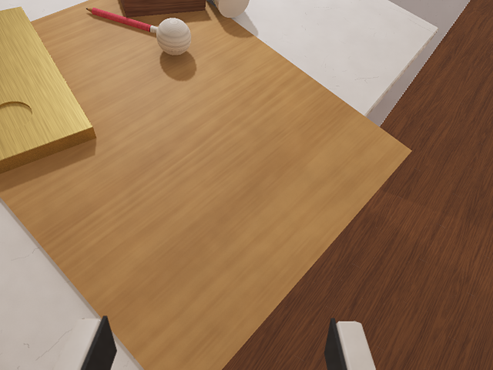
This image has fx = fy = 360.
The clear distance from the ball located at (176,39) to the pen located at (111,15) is 1.9 centimeters.
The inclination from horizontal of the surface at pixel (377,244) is 0°.
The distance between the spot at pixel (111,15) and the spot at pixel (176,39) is 11.1 centimeters.
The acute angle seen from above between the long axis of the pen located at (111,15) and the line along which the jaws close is 15°.
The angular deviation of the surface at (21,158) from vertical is 0°.
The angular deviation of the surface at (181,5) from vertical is 0°.
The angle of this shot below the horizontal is 58°.
